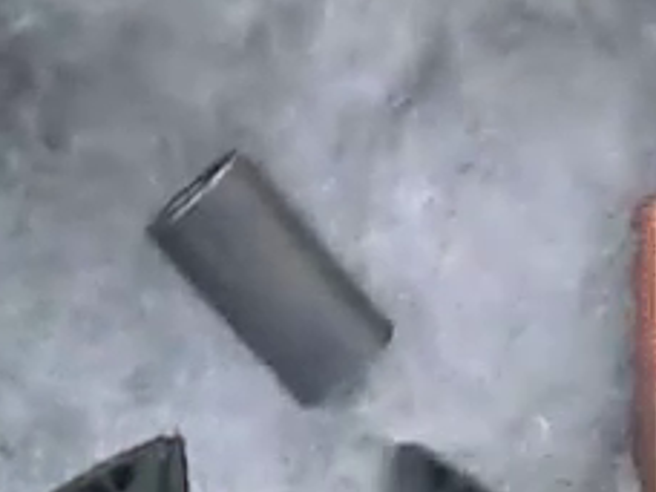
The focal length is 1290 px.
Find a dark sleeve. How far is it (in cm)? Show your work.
Location: (266, 277)
Edge pixels: (190, 185), (360, 384)
Span in pixels = √((360 - 190)² + (384 - 185)²) = 262 px
Real span ≈ 3.9 cm
Distance = focal length · real span / span in pixels = 1290 · 3.9 / 262 = 19.2 cm
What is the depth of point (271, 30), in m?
0.191
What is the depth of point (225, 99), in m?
0.190
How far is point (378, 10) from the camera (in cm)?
19.5
